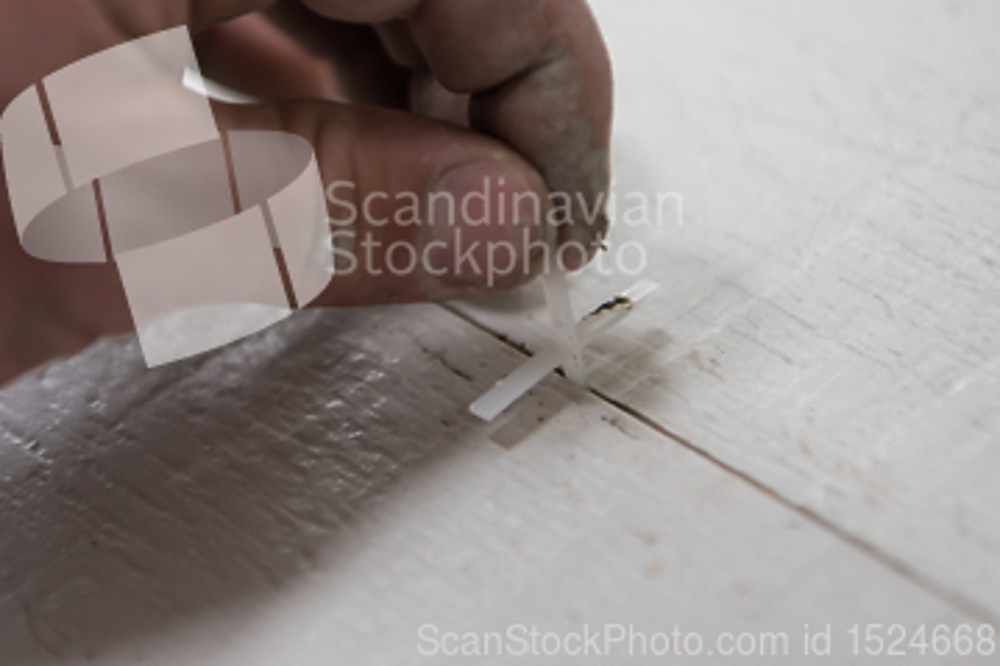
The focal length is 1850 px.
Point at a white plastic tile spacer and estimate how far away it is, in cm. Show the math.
Position in the image: (552, 358)
Endpoints: (474, 413), (653, 282)
Size in the image = sqrt((653 - 474)^2 + (413 - 282)^2) = 222 px
Real size: about 2.9 cm
Distance from the camera = focal length * real size / size in the image = 1850 * 2.9 / 222 = 24.2 cm
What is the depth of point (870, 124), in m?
0.28
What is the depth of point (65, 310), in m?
0.22
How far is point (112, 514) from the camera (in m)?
0.23
